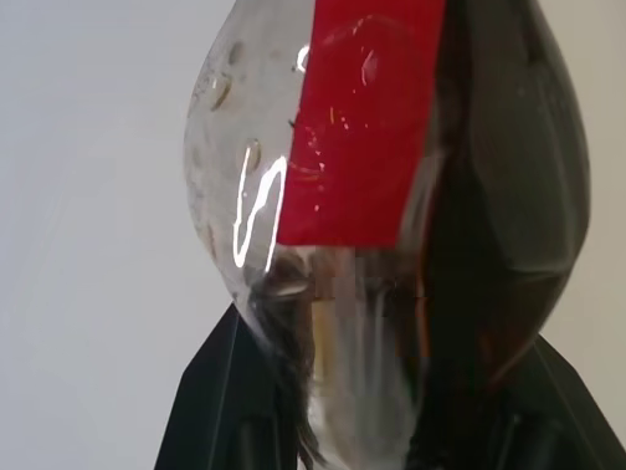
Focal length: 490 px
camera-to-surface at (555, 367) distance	2.9 inches.
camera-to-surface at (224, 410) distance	2.5 inches.
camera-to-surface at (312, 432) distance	2.6 inches.
